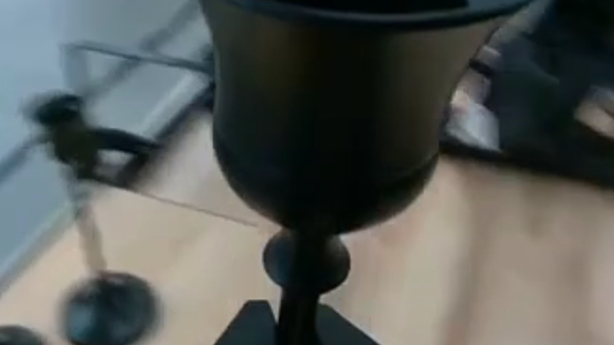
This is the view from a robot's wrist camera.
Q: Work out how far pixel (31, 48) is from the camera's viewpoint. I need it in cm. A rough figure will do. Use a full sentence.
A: Pixel (31, 48) is at a depth of 260 cm.
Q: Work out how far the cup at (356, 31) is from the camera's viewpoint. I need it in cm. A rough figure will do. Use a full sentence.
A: The cup at (356, 31) is at a depth of 7 cm.
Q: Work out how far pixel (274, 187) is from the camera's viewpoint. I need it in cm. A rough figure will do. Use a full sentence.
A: Pixel (274, 187) is at a depth of 8 cm.
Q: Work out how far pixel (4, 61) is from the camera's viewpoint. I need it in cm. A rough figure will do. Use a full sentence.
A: Pixel (4, 61) is at a depth of 250 cm.
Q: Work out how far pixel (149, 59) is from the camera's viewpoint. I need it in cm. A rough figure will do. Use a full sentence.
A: Pixel (149, 59) is at a depth of 251 cm.
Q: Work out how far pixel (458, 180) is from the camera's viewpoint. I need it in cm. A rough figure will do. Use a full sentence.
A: Pixel (458, 180) is at a depth of 62 cm.
